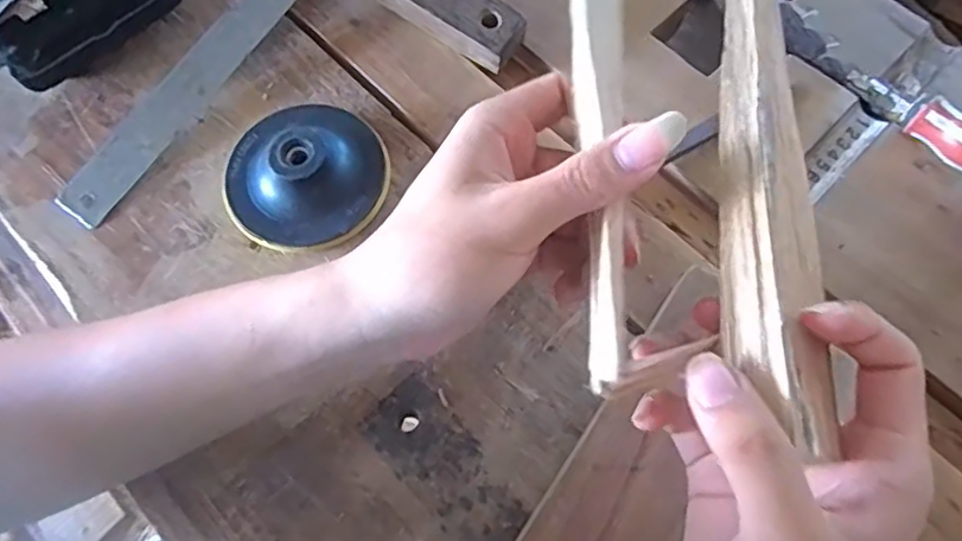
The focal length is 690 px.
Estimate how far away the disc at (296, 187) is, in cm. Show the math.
Opposite edges: (223, 177), (390, 177)
Physical size ≈ 9.1 cm
Size in pixels = 390 - 223 = 167 px
Distance = focal length * physical size / size in pixels = 690 * 9.1 / 167 = 37.6 cm
